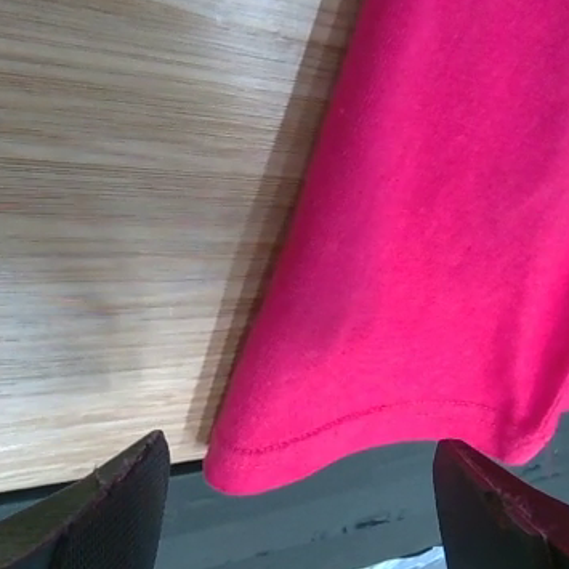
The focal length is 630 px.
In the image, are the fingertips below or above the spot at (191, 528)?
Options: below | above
above
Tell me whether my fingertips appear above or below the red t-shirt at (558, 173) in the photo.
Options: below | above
below
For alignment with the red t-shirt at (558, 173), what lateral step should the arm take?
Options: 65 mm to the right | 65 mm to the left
65 mm to the right
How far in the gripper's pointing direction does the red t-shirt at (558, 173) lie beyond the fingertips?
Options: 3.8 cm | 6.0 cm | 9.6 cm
6.0 cm
